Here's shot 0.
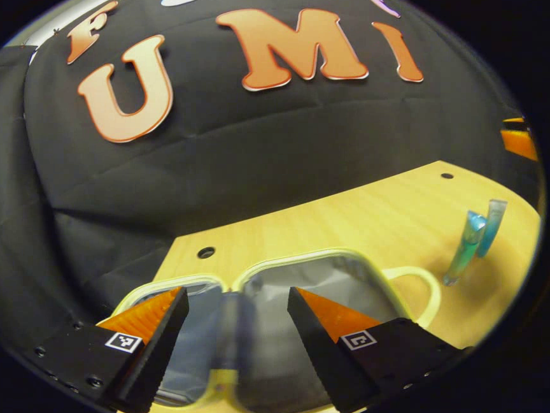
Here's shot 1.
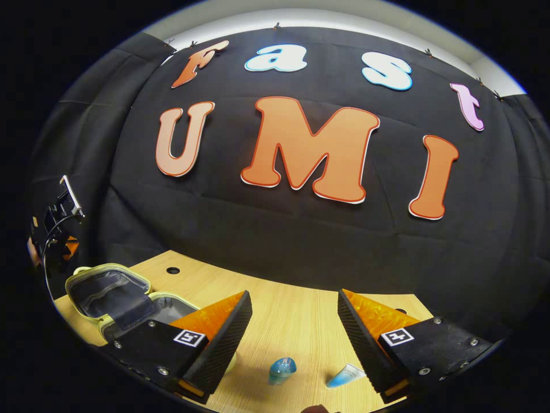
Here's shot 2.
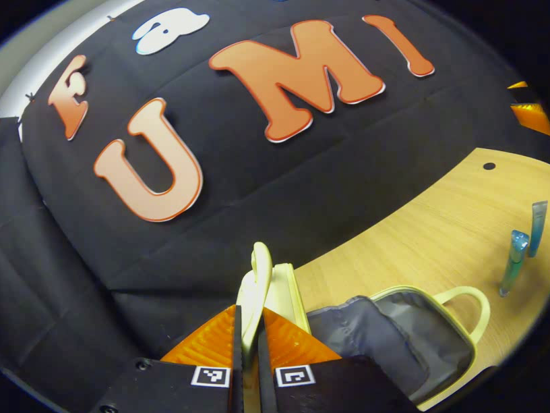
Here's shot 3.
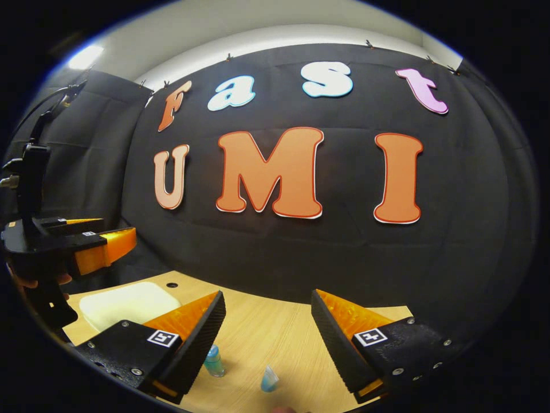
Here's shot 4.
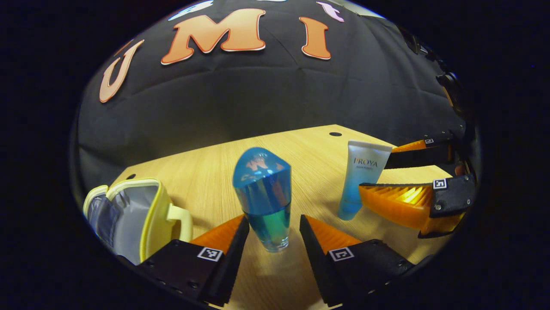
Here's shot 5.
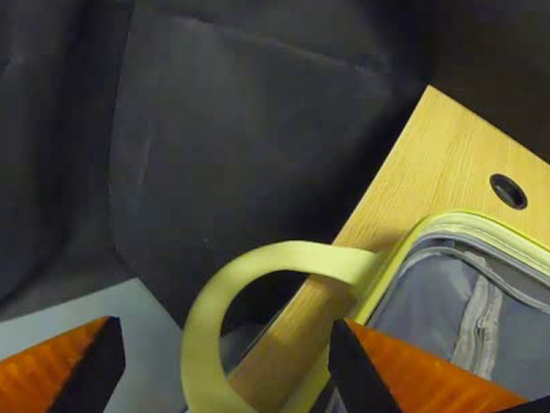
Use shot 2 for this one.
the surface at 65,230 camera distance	51 centimeters
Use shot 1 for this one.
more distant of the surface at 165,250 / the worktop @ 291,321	the surface at 165,250
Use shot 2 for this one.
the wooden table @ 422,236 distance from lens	47 centimeters
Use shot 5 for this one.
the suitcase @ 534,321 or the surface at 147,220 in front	the suitcase @ 534,321
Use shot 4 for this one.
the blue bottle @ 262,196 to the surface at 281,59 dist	53 centimeters
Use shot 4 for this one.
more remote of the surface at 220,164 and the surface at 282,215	the surface at 220,164
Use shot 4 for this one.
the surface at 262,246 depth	15 centimeters
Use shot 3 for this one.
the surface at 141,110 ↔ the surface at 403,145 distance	145 centimeters
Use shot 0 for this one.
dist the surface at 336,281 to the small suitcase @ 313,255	7 centimeters
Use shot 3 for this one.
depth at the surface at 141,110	83 centimeters
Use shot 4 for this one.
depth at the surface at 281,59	39 centimeters
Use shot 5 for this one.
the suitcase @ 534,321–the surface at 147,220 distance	64 centimeters
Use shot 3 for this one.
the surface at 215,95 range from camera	61 centimeters
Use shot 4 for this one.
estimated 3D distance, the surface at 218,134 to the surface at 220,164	19 centimeters
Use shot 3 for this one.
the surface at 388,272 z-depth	46 centimeters
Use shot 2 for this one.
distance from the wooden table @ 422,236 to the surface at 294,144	43 centimeters
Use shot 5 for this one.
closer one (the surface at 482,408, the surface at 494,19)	the surface at 482,408
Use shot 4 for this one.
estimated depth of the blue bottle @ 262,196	9 centimeters
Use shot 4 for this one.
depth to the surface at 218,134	49 centimeters
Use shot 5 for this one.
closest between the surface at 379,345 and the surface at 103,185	the surface at 379,345
